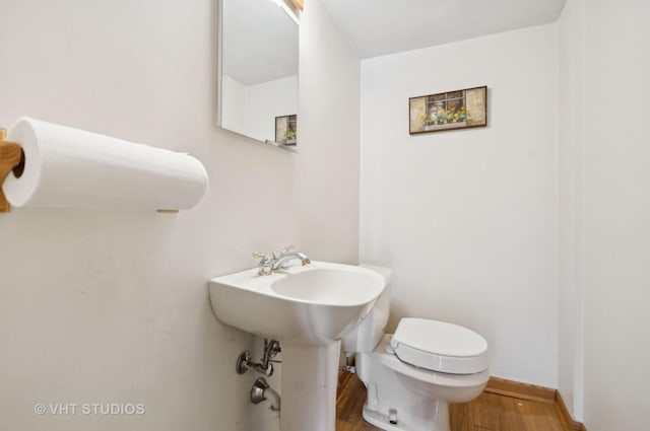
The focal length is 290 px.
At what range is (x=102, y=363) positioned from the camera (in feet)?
2.06

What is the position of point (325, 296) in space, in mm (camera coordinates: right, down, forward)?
(2, 316, 1124)

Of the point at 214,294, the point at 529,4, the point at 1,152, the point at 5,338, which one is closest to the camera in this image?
the point at 1,152

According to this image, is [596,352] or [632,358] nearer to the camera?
[632,358]

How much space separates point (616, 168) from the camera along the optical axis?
103 centimetres

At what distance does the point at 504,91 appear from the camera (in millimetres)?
1736

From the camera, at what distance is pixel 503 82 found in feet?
5.71

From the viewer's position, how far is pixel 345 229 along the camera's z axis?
1.85 meters

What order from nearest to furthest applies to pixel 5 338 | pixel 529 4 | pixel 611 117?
1. pixel 5 338
2. pixel 611 117
3. pixel 529 4

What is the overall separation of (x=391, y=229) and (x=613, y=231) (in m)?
1.12

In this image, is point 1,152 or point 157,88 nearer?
point 1,152

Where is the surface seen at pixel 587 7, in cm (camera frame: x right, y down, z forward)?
(114, -91, 126)

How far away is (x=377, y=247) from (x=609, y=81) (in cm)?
140

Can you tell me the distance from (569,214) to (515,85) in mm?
817

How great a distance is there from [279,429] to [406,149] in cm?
169

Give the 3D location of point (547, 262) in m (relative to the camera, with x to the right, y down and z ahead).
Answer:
(1.27, 0.27, 1.65)

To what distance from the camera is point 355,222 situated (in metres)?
2.04

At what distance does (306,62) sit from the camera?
138cm

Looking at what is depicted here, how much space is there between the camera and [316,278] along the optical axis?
3.70 feet

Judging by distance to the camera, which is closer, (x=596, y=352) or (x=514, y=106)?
(x=596, y=352)

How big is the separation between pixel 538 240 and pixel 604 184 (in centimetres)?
63

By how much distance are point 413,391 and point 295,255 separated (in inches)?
35.3

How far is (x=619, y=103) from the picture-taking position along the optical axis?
3.33ft
